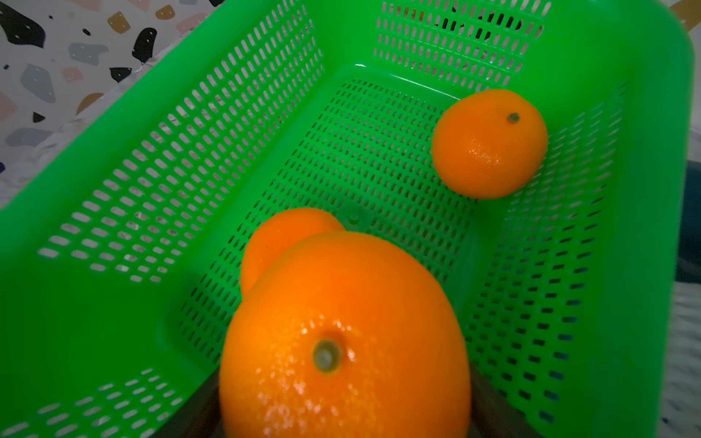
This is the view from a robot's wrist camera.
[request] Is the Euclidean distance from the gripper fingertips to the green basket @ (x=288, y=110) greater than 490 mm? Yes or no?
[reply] No
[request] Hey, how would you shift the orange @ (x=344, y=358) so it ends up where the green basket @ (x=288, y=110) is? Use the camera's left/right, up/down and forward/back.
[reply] 54 mm to the left, 126 mm up and 177 mm forward
